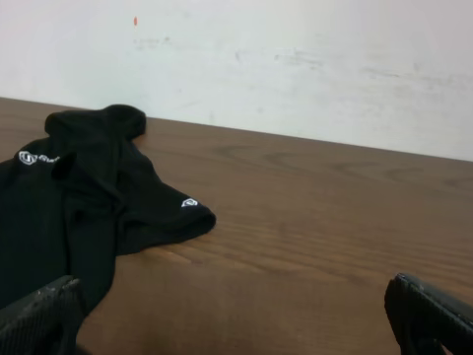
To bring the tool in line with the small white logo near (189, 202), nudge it left.
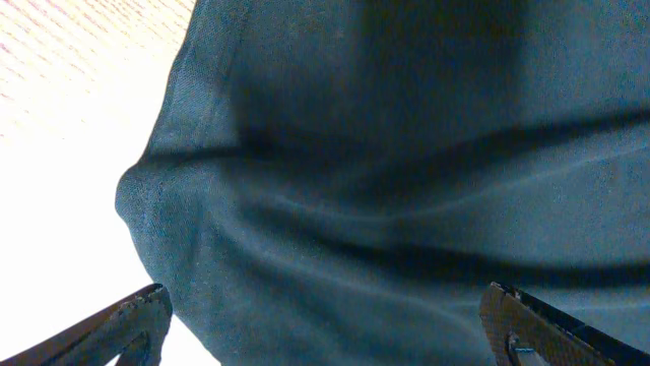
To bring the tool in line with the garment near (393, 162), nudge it right.
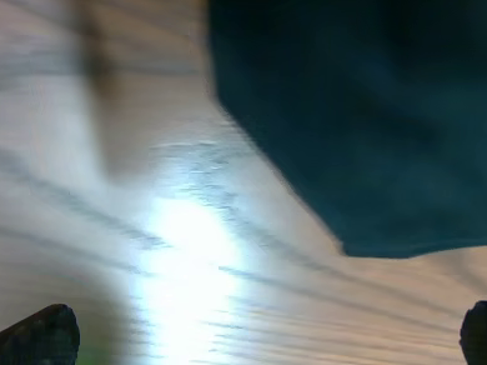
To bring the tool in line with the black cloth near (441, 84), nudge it right.
